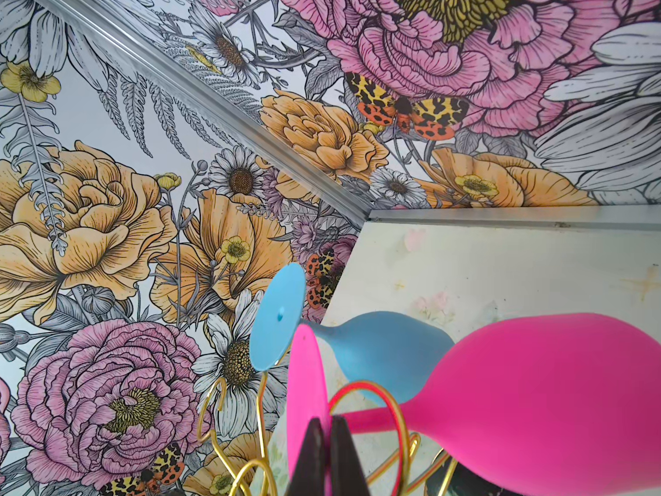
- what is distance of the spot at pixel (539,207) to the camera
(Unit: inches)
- About 16.9 inches.
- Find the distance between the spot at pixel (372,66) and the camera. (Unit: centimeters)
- I'd say 35.3 centimeters.
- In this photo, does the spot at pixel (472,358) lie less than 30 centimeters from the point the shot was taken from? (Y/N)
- Y
